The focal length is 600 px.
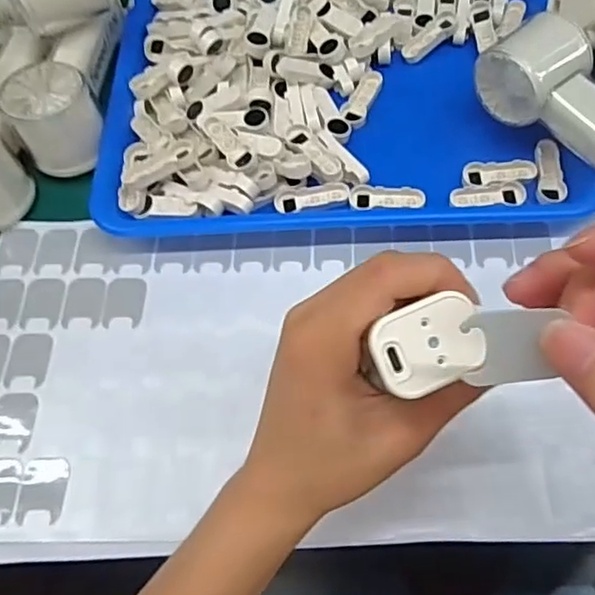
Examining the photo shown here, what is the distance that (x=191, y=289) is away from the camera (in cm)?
40.0

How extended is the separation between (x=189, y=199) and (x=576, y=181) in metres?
0.259

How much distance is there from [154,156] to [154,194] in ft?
0.084

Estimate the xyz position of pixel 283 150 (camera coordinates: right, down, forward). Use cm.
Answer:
(-0.9, -10.2, 40.8)

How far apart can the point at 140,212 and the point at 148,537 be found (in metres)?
0.198

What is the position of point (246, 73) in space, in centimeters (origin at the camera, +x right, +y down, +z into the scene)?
(-3.7, -16.7, 44.0)

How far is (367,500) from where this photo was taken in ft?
1.192

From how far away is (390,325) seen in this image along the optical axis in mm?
207

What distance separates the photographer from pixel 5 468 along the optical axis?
1.224 feet

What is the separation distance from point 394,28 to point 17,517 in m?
0.404

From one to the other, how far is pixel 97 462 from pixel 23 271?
0.139 metres

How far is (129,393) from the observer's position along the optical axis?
380mm

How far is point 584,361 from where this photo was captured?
0.538ft

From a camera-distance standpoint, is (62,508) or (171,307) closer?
(62,508)

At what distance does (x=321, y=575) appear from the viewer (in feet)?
1.687

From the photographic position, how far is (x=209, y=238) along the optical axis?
1.350 feet

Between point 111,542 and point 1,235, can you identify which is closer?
point 111,542

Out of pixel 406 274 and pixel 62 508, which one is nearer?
pixel 406 274

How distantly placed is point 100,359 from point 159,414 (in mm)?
51

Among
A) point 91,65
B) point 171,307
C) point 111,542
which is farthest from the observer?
point 91,65

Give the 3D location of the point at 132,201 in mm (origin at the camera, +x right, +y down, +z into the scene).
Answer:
(-108, -66, 410)

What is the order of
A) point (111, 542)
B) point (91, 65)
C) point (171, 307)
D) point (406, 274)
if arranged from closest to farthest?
point (406, 274) < point (111, 542) < point (171, 307) < point (91, 65)

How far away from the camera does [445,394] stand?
9.42 inches
